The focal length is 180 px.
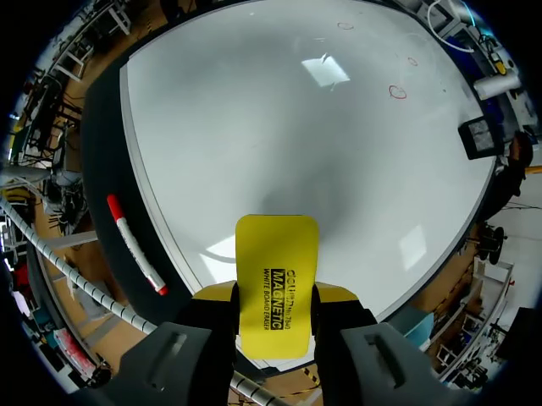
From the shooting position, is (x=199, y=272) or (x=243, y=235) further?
(x=199, y=272)

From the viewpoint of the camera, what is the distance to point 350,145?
0.566 ft

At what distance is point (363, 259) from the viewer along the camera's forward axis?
17.6 centimetres

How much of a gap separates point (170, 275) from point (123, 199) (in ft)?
0.375

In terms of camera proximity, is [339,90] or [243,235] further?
[339,90]

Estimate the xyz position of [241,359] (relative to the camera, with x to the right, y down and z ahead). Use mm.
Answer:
(-44, 199, 167)

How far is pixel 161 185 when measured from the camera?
0.537 feet

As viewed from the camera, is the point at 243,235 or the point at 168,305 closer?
the point at 243,235

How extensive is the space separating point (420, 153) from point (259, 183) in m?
0.221

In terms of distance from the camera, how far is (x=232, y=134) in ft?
0.546

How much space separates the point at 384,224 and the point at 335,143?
107 mm

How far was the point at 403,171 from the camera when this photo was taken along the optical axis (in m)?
0.177

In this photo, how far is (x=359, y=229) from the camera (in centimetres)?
17.5

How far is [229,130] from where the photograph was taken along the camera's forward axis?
166 mm

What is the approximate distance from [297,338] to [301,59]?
11.17 inches

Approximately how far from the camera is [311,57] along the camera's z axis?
6.64 inches

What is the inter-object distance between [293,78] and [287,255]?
19.2 centimetres

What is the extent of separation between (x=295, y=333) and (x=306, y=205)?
0.377 ft

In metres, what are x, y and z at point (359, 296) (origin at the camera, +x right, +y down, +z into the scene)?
(0.100, 0.107, 0.177)

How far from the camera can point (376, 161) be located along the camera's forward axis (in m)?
0.174

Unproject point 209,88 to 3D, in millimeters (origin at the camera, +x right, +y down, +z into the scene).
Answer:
(-77, -138, 164)
